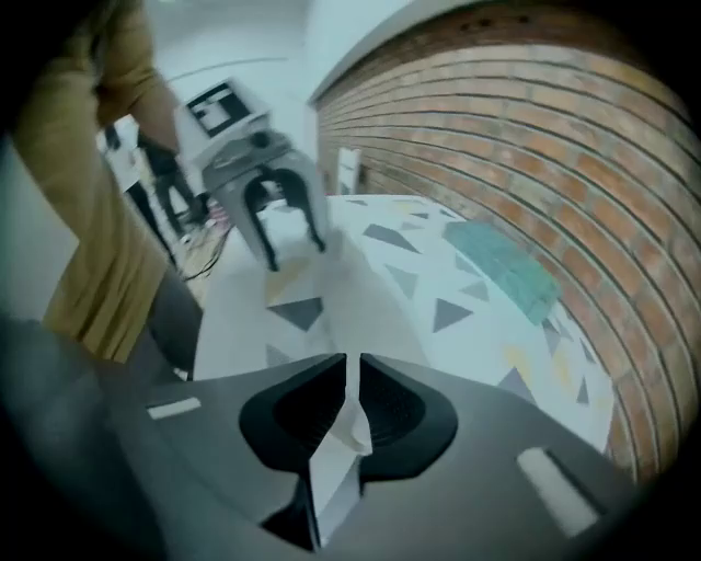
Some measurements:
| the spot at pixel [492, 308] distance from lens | 19.8 cm. |
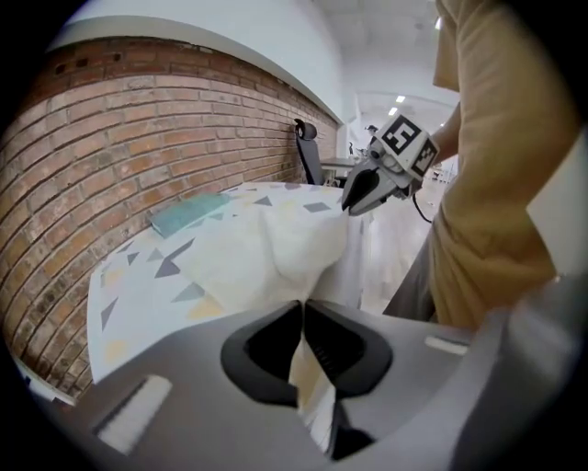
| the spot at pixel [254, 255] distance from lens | 23.0 cm. |
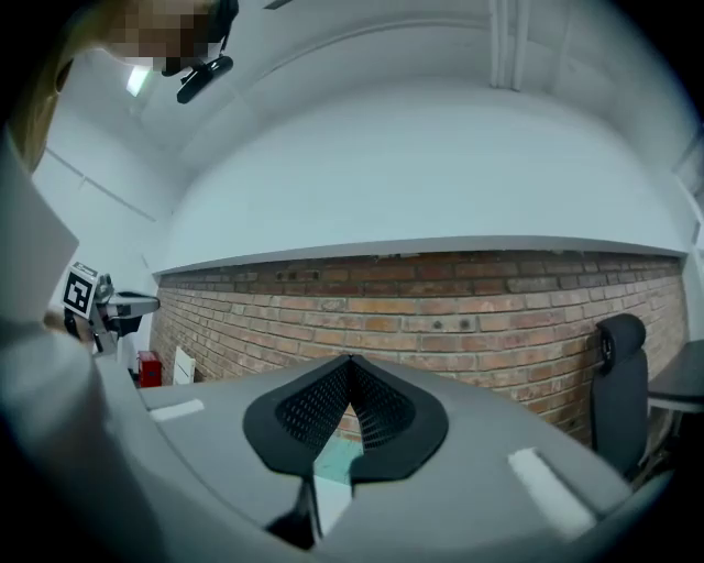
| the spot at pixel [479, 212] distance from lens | 39.0 cm. |
